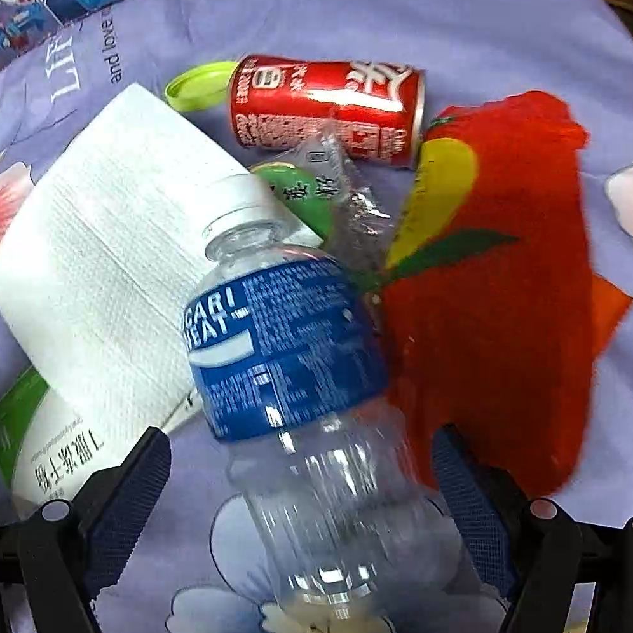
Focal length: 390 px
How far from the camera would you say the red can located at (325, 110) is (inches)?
Approximately 6.0 in.
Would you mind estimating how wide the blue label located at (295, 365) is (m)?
Approximately 0.056 m.
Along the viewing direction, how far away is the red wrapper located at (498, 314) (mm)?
Approximately 110 mm.
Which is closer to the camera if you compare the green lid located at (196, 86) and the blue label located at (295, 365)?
The blue label.
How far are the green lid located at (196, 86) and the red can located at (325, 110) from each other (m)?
Approximately 0.124 m.
